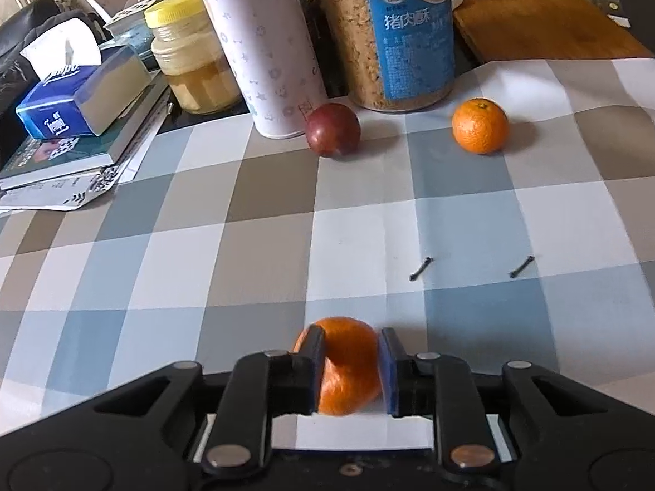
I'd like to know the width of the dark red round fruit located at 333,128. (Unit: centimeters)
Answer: 3.7 centimeters.
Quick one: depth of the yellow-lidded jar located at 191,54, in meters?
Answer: 0.309 meters.
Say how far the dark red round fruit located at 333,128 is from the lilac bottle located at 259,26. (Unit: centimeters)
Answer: 8.5 centimeters.
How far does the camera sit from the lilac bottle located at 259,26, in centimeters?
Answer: 24.2 centimeters.
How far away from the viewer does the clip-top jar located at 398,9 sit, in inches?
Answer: 9.2 inches.
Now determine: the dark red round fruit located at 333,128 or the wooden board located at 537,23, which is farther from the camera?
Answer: The wooden board.
